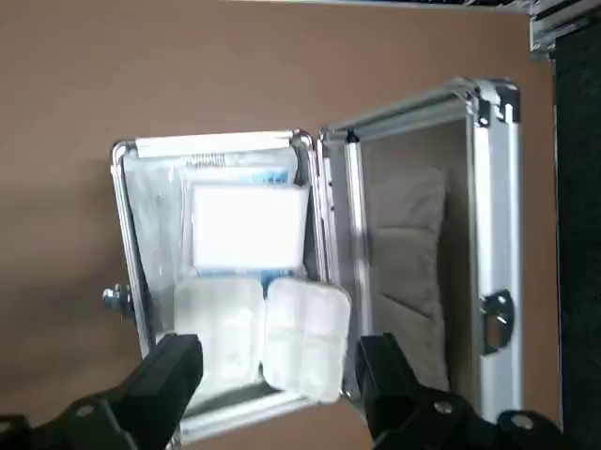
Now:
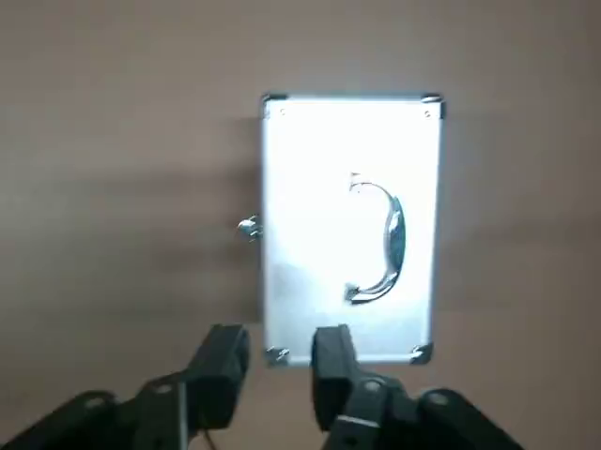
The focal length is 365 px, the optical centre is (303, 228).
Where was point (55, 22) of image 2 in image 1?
out of view
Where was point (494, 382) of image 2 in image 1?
hidden
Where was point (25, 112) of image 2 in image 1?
out of view
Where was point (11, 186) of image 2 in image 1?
out of view
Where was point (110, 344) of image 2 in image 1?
out of view
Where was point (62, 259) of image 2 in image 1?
out of view
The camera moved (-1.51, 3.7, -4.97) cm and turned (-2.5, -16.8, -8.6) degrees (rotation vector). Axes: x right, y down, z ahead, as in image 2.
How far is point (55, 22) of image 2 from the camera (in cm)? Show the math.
Same point in image 1: out of view, so can't triangulate
Depth ≈ 42.4 cm
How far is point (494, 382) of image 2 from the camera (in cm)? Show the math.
Same point in image 1: hidden, so can't triangulate
Depth ≈ 51.8 cm
